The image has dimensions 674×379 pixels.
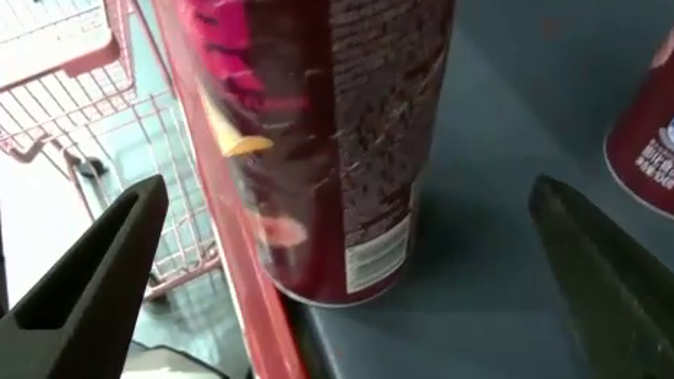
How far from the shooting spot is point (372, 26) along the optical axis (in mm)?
93

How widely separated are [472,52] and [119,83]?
62.1 cm

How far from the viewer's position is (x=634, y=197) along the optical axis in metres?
0.204

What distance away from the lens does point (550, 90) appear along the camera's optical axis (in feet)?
0.817

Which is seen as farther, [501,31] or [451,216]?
[501,31]

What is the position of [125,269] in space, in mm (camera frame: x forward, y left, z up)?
(94, 43, -16)

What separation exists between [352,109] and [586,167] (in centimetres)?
15.5

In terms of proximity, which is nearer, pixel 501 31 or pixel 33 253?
pixel 501 31

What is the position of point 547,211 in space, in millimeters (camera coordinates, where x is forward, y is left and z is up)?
(118, -51, -6)

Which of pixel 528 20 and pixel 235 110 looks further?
pixel 528 20

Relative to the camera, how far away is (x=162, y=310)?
1.174 m

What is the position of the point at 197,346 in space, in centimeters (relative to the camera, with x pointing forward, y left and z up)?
(111.5, 33.9, -38.1)

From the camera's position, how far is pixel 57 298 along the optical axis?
0.081m

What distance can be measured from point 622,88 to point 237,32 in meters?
0.223

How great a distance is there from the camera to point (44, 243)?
124.9 cm

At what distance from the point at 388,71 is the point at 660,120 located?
0.130 metres

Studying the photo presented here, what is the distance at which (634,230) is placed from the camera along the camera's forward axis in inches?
7.70

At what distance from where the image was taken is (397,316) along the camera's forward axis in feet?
0.582

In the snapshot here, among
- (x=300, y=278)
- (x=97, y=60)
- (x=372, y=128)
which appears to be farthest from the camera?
(x=97, y=60)

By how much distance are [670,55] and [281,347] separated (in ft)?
0.563

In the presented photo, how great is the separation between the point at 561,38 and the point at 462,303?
174mm

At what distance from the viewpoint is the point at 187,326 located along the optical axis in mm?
1147

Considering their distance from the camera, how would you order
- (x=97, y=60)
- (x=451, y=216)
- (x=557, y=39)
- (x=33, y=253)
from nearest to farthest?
(x=451, y=216) < (x=557, y=39) < (x=97, y=60) < (x=33, y=253)
